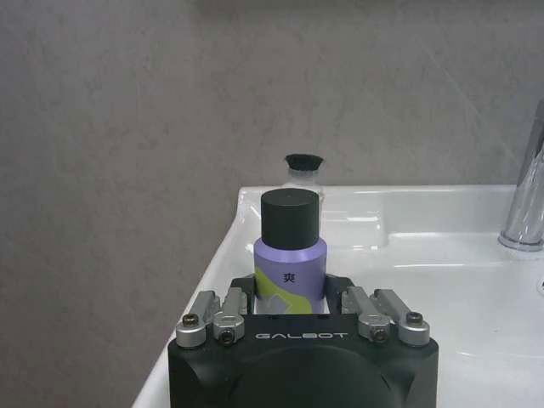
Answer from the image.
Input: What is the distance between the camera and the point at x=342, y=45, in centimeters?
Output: 45.6 cm.
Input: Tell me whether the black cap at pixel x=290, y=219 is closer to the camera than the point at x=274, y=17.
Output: Yep.
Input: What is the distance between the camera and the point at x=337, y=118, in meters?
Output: 0.485 m.
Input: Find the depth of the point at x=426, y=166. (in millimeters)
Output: 497 mm.
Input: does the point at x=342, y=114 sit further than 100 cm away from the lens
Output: Nope.
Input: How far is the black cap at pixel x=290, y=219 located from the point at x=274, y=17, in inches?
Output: 14.8 in.
